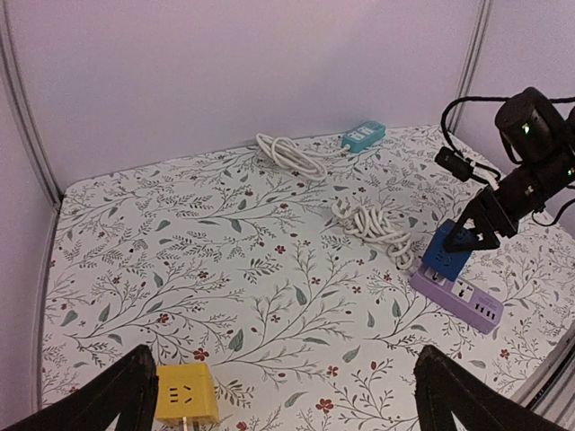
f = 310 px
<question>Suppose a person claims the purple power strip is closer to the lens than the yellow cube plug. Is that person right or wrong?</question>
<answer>wrong</answer>
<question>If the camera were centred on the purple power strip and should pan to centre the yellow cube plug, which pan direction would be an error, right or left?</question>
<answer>right</answer>
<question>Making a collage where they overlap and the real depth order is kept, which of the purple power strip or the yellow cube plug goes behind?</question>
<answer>the purple power strip</answer>
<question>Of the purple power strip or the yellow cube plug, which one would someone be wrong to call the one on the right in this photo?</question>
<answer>the yellow cube plug</answer>
